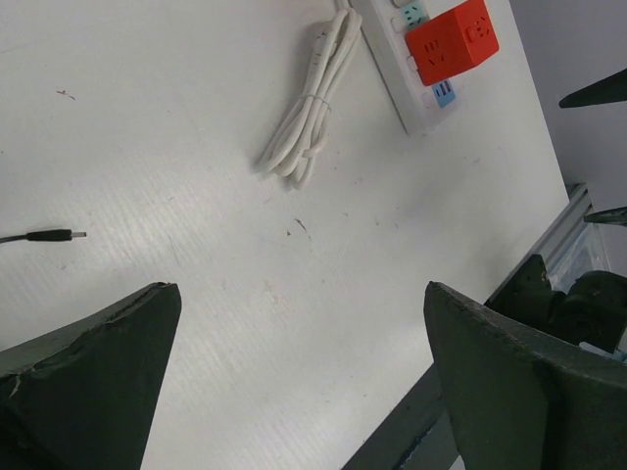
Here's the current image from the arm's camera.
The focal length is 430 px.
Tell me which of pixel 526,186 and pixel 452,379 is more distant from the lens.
Pixel 526,186
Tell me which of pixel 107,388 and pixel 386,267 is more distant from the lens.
Pixel 386,267
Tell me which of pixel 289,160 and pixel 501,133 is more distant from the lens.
Pixel 501,133
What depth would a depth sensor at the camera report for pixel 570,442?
Approx. 6.6 cm
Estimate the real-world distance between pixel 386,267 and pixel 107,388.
Approx. 38.9 cm
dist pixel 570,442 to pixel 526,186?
Approx. 64.2 cm
